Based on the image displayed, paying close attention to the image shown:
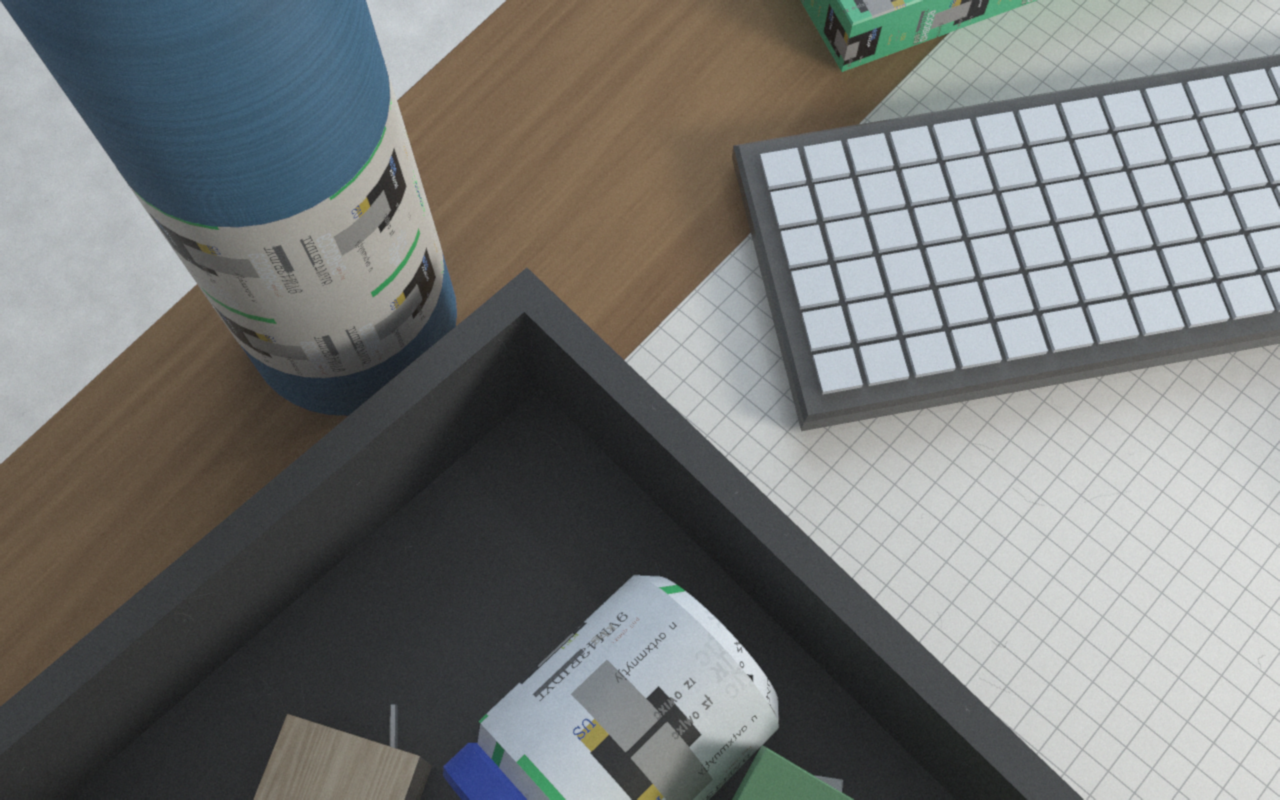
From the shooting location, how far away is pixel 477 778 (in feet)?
1.369

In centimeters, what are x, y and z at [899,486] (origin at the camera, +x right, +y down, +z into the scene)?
(10.3, 3.4, 52.2)

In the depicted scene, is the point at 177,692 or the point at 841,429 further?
the point at 841,429

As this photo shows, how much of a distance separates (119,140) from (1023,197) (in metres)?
0.359

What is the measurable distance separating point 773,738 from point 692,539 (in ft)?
0.264

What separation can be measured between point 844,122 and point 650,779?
31.0cm

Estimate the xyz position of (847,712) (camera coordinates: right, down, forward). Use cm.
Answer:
(7.7, 11.5, 48.7)

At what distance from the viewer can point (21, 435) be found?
144.5 cm

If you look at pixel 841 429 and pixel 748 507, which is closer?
pixel 748 507

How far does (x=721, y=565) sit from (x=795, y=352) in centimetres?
9.1

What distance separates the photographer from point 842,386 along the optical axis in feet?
1.706

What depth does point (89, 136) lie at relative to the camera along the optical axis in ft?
5.207

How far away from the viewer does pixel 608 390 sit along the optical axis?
0.457 metres

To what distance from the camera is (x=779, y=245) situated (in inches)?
21.53

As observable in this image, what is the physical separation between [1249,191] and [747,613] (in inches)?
10.92

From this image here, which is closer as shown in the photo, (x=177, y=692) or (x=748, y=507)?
(x=748, y=507)

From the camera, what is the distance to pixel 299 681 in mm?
492

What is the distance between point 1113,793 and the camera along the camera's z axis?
1.570 feet

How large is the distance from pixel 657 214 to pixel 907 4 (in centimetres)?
14.1

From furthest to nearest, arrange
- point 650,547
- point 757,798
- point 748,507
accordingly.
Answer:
point 650,547 → point 748,507 → point 757,798

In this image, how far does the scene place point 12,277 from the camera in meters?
1.517

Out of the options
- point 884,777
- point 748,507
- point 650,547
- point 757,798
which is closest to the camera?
point 757,798

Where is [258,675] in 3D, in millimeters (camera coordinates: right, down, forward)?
(-143, 103, 493)
